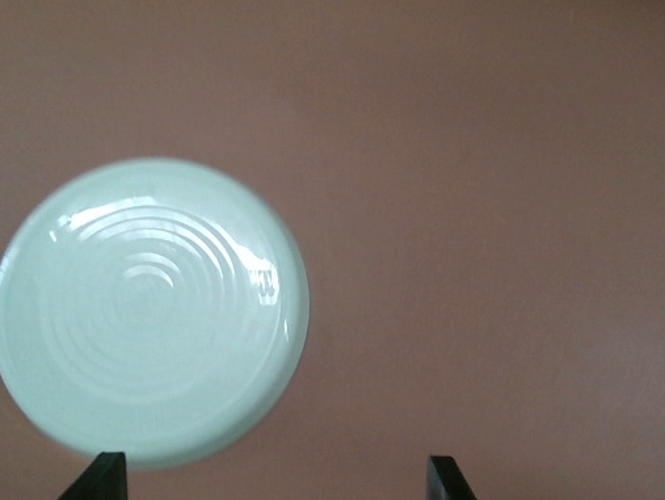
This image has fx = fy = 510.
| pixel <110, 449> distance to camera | 25 cm |
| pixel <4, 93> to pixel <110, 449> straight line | 24 cm |
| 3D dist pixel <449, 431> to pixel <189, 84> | 27 cm |
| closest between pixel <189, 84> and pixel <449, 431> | Pixel <449, 431> |
